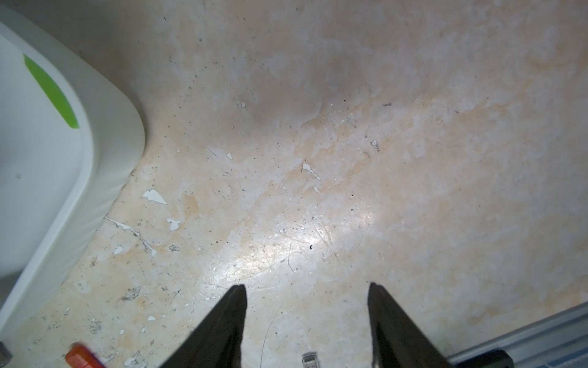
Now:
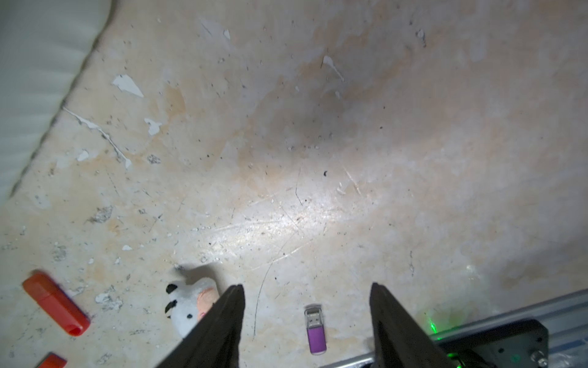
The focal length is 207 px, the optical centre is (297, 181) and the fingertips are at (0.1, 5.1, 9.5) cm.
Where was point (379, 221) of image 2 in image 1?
[358, 280]
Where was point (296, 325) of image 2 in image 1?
out of view
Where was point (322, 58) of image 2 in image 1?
[302, 165]
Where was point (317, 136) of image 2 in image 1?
[302, 220]
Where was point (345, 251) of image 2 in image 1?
[332, 305]
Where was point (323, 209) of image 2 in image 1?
[311, 274]
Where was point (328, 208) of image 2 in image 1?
[315, 273]
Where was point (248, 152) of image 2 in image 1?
[249, 236]
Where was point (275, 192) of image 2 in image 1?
[271, 264]
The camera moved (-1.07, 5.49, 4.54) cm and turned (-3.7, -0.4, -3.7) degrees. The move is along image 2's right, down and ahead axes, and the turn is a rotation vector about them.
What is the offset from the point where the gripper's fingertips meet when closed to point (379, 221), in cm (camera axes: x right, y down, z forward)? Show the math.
Same point in image 1: (358, 280)
Lens distortion: small, but non-square pixels can throw off triangulation
Depth ≈ 18.1 cm
Right of the camera ≈ 7.1 cm
Down from the camera ≈ 3.3 cm
From the fingertips = (right, down, depth) − fingertips = (7.1, 3.3, 18.1) − (0.1, 5.1, 9.5) = (7.0, -1.8, 8.6) cm
Is that point where the fingertips would close? no
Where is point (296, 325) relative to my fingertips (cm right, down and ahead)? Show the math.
Same point in image 1: out of view, so can't triangulate
Depth ≈ 20.9 cm
Right of the camera ≈ -0.2 cm
Down from the camera ≈ 13.7 cm
From the fingertips = (right, down, depth) − fingertips = (-0.2, 13.7, 20.9) − (0.1, 5.1, 9.5) = (-0.3, 8.6, 11.4) cm
Is that point where the fingertips would close? no
